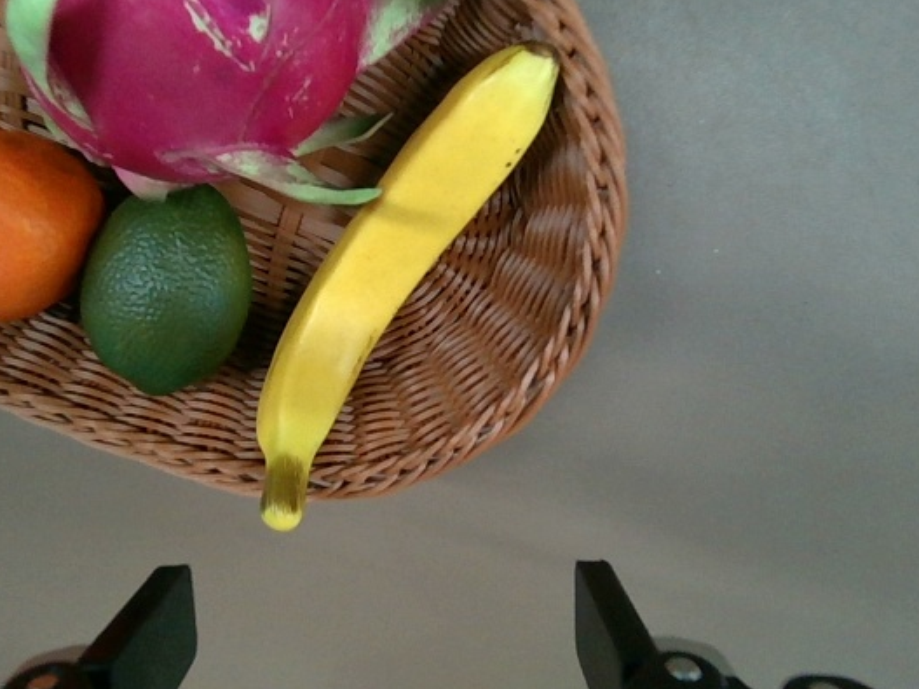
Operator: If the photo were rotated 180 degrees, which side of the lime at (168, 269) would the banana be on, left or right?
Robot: Left
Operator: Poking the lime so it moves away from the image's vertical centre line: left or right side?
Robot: Right
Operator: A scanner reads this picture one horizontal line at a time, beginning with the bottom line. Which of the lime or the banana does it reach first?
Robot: The lime
